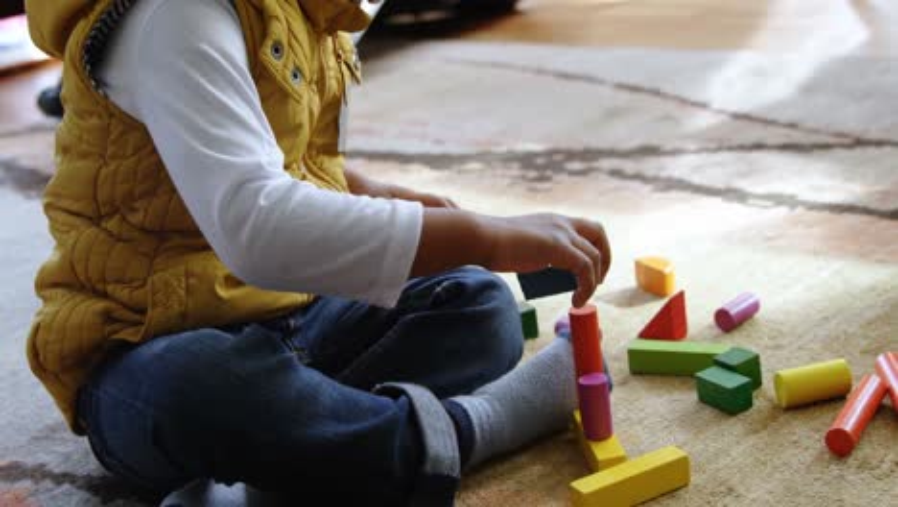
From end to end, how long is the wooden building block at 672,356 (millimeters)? Approx. 94 mm.
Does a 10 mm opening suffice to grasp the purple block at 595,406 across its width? Nope.
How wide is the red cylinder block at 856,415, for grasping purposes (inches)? Approx. 0.9 in.
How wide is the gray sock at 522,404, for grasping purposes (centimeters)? Approx. 6.3 cm.
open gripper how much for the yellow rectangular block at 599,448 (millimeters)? Approx. 30 mm.
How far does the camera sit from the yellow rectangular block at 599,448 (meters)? Approx. 1.456 m.
